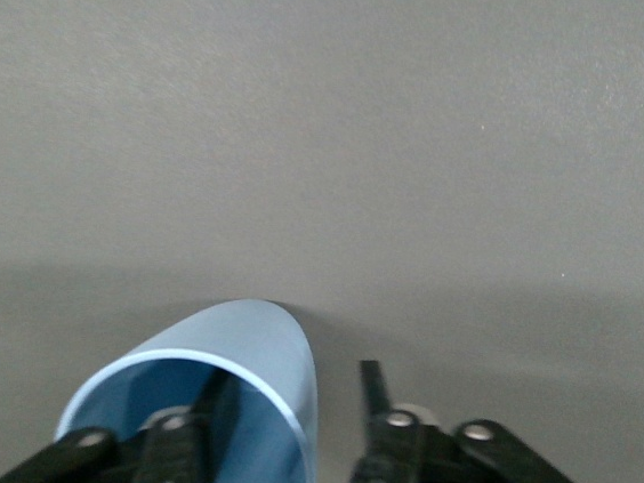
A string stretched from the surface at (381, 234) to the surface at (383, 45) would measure 3.6 inches.
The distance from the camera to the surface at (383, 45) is 8.3 inches.
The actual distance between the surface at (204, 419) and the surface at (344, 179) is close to 5.2 inches.
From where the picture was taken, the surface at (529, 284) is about 8.6 inches away.
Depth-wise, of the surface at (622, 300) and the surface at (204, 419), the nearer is the surface at (204, 419).
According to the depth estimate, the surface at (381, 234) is 8.7 inches from the camera.
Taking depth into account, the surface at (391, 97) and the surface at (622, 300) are 6.0 inches apart.
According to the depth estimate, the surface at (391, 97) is 8.4 inches from the camera.
